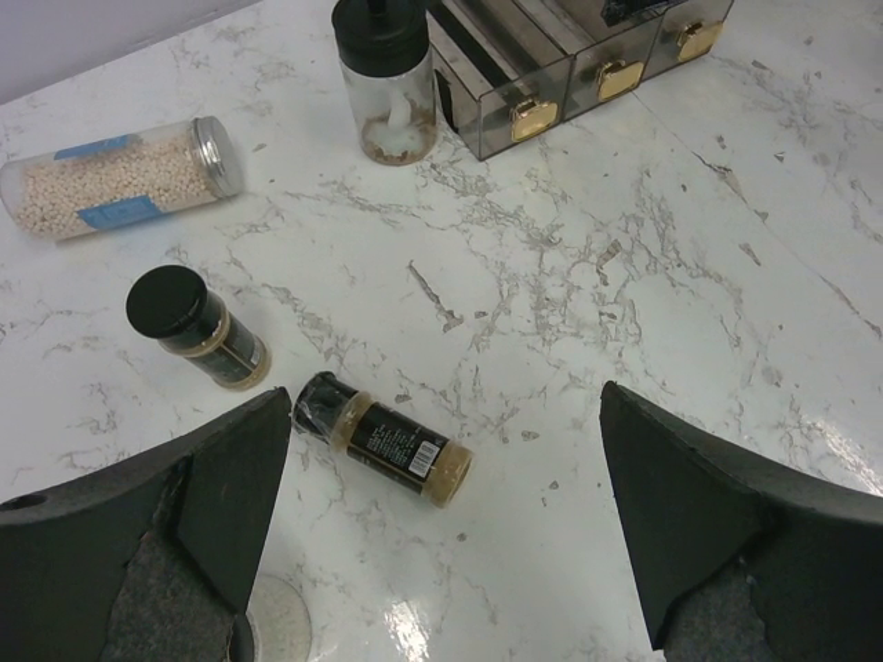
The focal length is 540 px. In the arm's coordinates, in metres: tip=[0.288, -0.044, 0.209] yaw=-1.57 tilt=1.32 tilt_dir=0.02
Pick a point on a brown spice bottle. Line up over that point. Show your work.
Brown spice bottle: at (424, 461)
Spot straight below the gripper: (473, 503)
Offset right in the image ≈ -0.025 m
Offset up in the image ≈ 0.017 m
Image right, in the arm's axes = (cos(yaw), sin(yaw)) = (cos(-1.57), sin(-1.57)) = (0.001, -1.000)
Image up, in the arm's axes = (-sin(yaw), cos(yaw)) = (1.000, 0.001)
Move = offset right × image right + offset up × image up = -0.025 × (0.001, -1.000) + 0.017 × (1.000, 0.001) = (0.017, 0.025) m
Goal = tip + move = (0.288, -0.044) + (0.017, 0.025) = (0.305, -0.019) m
Length of the move = √(0.017² + 0.025²) = 0.030 m
Lined up to begin with (within 0.02 m)? 0.030 ≥ 0.02, so no
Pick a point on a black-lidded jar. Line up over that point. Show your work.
Black-lidded jar: at (173, 309)
Spot straight below the gripper: (473, 503)
Offset right in the image ≈ -0.145 m
Offset up in the image ≈ 0.081 m
Image right, in the arm's axes = (cos(yaw), sin(yaw)) = (cos(-1.57), sin(-1.57)) = (0.001, -1.000)
Image up, in the arm's axes = (-sin(yaw), cos(yaw)) = (1.000, 0.001)
Move = offset right × image right + offset up × image up = -0.145 × (0.001, -1.000) + 0.081 × (1.000, 0.001) = (0.081, 0.145) m
Goal = tip + move = (0.288, -0.044) + (0.081, 0.145) = (0.369, 0.101) m
Length of the move = √(0.081² + 0.145²) = 0.166 m
Lined up to begin with (within 0.02 m)? 0.166 ≥ 0.02, so no
